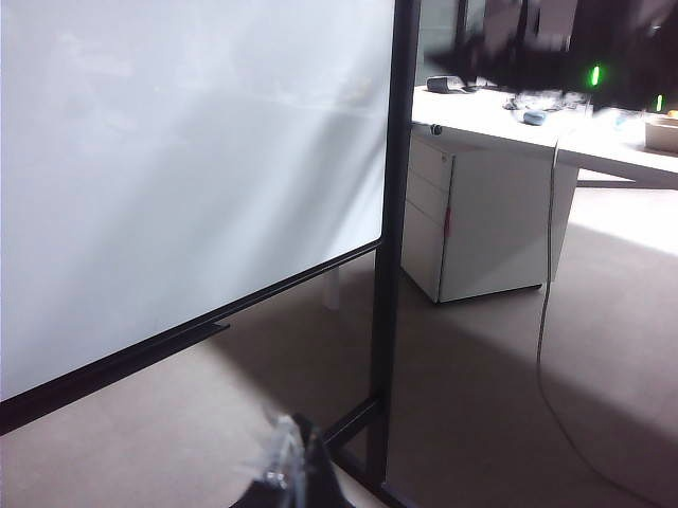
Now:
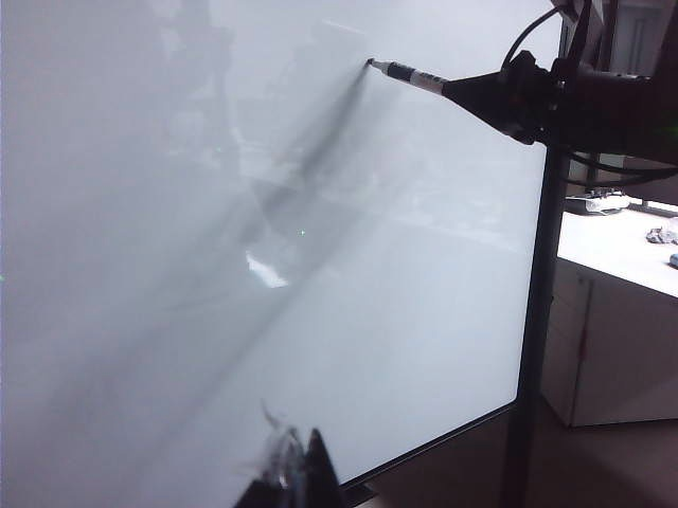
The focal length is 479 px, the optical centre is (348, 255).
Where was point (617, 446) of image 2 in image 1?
[478, 314]
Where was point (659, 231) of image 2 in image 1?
[513, 100]
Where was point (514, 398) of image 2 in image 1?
[378, 236]
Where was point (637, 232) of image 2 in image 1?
[493, 102]
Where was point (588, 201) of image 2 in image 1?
[449, 78]
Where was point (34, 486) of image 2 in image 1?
out of view
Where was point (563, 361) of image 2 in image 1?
[430, 242]
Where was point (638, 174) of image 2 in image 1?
moved
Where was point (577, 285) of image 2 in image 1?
[441, 163]
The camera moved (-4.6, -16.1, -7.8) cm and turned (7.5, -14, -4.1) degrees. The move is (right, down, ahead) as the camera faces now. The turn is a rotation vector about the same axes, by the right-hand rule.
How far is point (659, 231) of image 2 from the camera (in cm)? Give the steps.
Same point in image 1: (513, 100)
Lens distortion: small
Without the rotation = (513, 100) rotated by (-7.5, 14, 4.1) degrees = (661, 170)
Parallax in y = 170 - 231 = -61 px
Pixels from centre = 170 - 255 = -85 px
Depth = (focal length * move down - pixels from centre * move ahead) / parallax = (479 * (-16.1) - (-85) * (-7.8)) / (-61) = (-7711.9 - 663) / (-61) = -8374.9 / (-61) = 137.3 cm
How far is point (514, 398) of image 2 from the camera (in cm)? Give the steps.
Same point in image 1: (378, 236)
Lens distortion: small
Without the rotation = (378, 236) rotated by (-7.5, 14, 4.1) degrees = (499, 306)
Parallax in y = 306 - 398 = -92 px
Pixels from centre = 306 - 255 = 51 px
Depth = (focal length * move down - pixels from centre * move ahead) / parallax = (479 * (-16.1) - 51 * (-7.8)) / (-92) = (-7711.9 - (-397.8)) / (-92) = -7314.1 / (-92) = 79.5 cm
